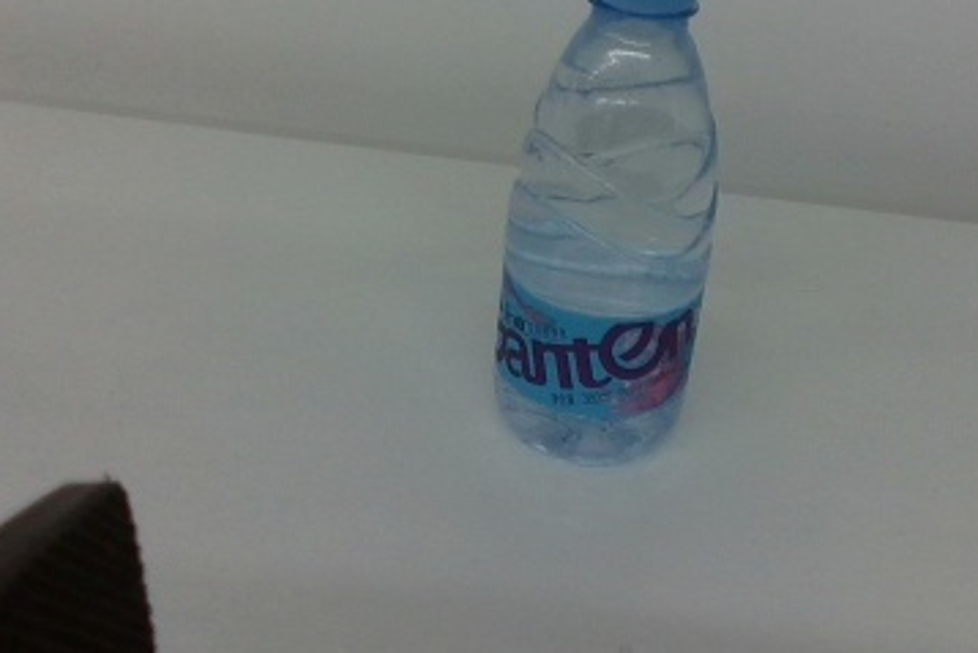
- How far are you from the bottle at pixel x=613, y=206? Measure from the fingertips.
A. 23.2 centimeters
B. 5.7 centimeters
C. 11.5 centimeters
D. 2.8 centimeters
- A.
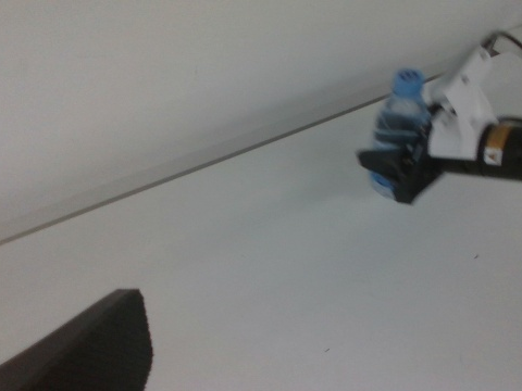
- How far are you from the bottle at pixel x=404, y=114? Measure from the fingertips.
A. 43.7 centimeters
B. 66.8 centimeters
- A.
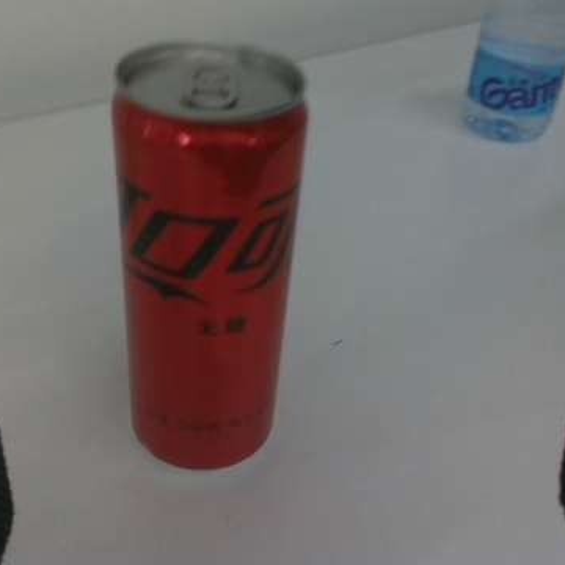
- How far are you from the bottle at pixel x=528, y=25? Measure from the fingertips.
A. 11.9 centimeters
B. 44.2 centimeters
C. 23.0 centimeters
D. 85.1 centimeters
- B.
